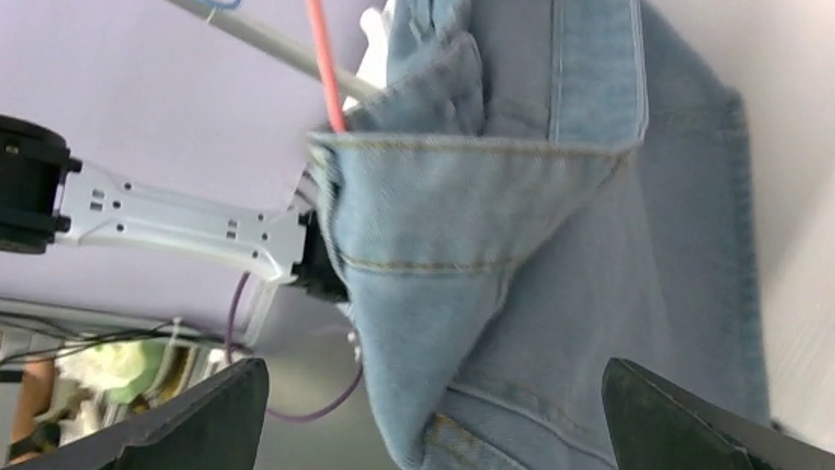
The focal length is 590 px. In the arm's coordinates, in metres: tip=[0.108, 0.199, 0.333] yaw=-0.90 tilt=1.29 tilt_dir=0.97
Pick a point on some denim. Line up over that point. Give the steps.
Denim: pixel (533, 209)
Where the gripper would land: (813, 429)
Error right in the picture ≈ -0.006 m
Error up in the picture ≈ 0.063 m
Picture right, in the arm's axes = (cos(yaw), sin(yaw)) = (cos(-0.90), sin(-0.90)) = (0.622, -0.783)
Picture up, in the arm's axes = (-sin(yaw), cos(yaw)) = (0.783, 0.622)
Move = error right × picture right + error up × picture up = -0.006 × (0.622, -0.783) + 0.063 × (0.783, 0.622) = (0.046, 0.044) m
Goal = tip + move = (0.108, 0.199) + (0.046, 0.044) = (0.154, 0.243) m
Distance to move = √(0.046² + 0.044²) = 0.064 m
Lined up before the move (within 0.02 m)? 0.064 ≥ 0.02, so no
